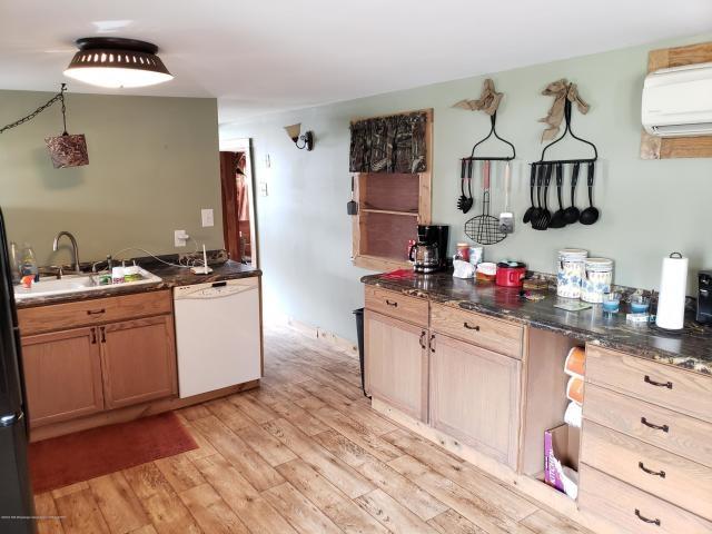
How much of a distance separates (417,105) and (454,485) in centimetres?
235

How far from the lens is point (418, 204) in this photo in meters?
3.82

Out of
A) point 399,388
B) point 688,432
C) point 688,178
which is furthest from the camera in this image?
point 399,388

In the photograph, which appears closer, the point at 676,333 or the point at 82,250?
the point at 676,333

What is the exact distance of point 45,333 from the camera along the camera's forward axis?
3.04 metres

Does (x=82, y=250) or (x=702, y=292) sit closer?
(x=702, y=292)

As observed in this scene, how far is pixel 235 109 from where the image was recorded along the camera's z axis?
474 cm

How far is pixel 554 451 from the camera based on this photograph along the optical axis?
2.66m

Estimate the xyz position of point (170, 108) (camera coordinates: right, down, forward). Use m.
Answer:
(-1.31, -1.12, 3.92)

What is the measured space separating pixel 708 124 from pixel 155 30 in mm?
2210

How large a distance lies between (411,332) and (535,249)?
83 centimetres

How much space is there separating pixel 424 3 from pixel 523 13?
1.29 feet

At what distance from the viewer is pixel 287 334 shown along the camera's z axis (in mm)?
5191

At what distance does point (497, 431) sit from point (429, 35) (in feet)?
6.03

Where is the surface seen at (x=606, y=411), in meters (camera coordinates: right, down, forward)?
(0.99, 0.57, 2.19)

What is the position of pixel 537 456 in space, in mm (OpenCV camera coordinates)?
(868, 905, 2650)

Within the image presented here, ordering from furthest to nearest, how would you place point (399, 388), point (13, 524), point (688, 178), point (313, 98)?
point (313, 98)
point (399, 388)
point (688, 178)
point (13, 524)

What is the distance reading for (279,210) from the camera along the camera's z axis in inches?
211

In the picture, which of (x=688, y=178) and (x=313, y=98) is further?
(x=313, y=98)

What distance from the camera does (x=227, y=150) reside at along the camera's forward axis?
19.9 ft

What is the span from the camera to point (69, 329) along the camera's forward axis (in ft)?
10.2

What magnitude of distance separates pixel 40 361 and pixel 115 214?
3.80 ft

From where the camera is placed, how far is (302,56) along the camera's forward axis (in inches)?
105
